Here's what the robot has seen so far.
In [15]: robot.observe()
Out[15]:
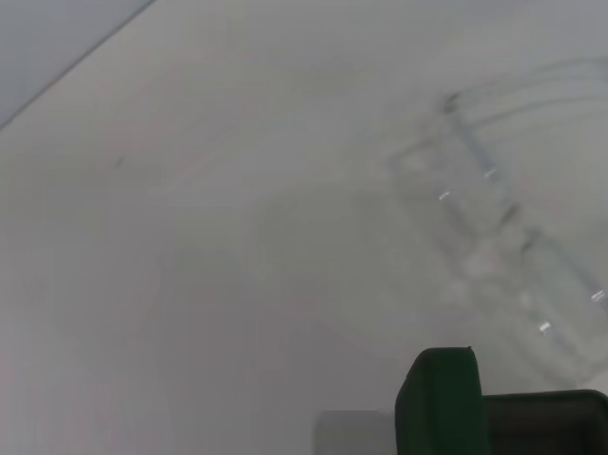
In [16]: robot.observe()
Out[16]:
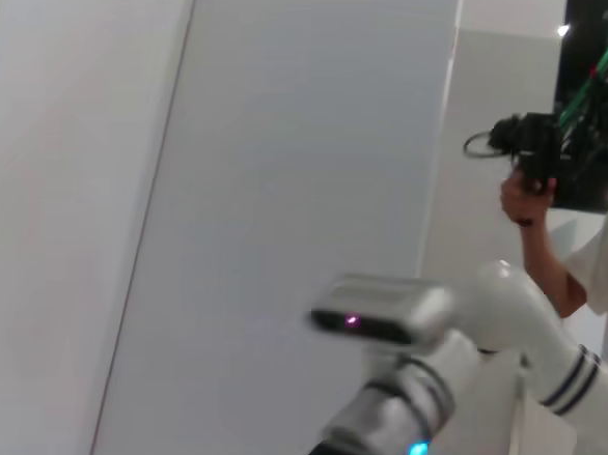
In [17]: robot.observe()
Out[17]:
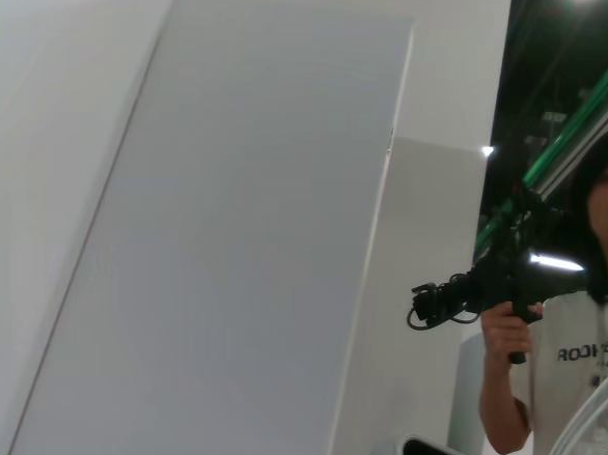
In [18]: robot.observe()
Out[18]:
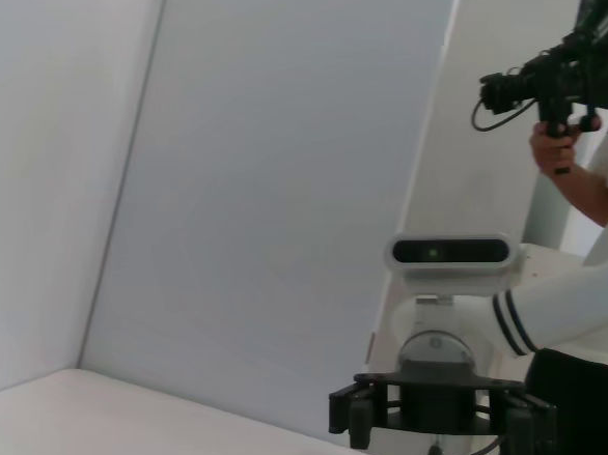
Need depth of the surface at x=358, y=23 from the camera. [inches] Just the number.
32.6
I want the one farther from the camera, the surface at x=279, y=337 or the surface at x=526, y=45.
surface at x=526, y=45
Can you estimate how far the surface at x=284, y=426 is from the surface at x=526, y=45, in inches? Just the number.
57.2
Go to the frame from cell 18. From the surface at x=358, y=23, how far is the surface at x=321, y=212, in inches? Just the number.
9.9
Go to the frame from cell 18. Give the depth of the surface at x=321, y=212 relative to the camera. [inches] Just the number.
33.0
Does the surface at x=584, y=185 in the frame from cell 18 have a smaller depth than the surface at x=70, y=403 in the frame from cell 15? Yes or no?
no
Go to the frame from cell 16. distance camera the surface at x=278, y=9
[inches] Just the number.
35.3
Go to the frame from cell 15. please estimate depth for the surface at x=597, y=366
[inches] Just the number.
14.0
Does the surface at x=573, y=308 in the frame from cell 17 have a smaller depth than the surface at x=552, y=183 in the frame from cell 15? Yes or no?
no
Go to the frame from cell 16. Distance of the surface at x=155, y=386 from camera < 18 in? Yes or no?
no
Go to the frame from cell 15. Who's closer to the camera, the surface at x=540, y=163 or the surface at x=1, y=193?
surface at x=540, y=163
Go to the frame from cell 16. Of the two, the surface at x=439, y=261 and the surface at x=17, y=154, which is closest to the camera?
surface at x=17, y=154
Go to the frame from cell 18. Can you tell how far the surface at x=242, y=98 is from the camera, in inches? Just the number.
33.3
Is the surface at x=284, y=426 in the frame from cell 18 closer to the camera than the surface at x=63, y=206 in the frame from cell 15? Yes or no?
no
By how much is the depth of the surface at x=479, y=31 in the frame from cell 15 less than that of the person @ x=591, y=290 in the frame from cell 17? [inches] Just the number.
25.6
